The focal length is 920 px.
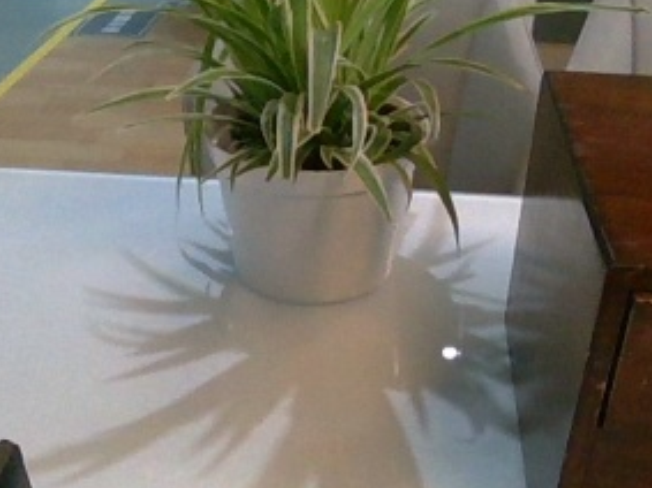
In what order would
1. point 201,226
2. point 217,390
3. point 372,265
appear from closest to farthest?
point 217,390 → point 372,265 → point 201,226

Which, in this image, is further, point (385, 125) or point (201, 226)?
point (201, 226)

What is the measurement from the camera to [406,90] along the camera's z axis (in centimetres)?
68.0

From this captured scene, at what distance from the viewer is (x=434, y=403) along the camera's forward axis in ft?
2.12

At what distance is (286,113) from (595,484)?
29.4 cm

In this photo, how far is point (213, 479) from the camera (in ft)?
1.88

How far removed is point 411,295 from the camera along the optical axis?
0.77 metres

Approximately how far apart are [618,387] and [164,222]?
53.4 centimetres

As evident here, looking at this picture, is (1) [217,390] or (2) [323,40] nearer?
(2) [323,40]

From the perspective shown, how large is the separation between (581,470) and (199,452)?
0.826ft

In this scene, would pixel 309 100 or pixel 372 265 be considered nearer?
pixel 309 100

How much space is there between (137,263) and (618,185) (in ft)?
1.49

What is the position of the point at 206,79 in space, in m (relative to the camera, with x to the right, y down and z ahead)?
(-0.086, -0.118, 0.666)

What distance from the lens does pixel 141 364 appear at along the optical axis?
676 millimetres

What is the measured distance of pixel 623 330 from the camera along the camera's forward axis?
417 mm

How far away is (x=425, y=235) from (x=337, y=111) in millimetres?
258

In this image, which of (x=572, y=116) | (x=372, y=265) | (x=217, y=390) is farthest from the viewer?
(x=372, y=265)

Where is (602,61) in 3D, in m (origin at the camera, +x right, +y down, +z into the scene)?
(0.343, -0.227, 1.158)

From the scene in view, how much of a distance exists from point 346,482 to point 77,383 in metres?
0.21

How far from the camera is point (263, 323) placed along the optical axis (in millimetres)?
727

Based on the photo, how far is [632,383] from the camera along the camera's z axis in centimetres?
42.6

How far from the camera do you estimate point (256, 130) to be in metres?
0.70

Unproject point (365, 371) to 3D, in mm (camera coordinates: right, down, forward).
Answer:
(29, 94, 677)
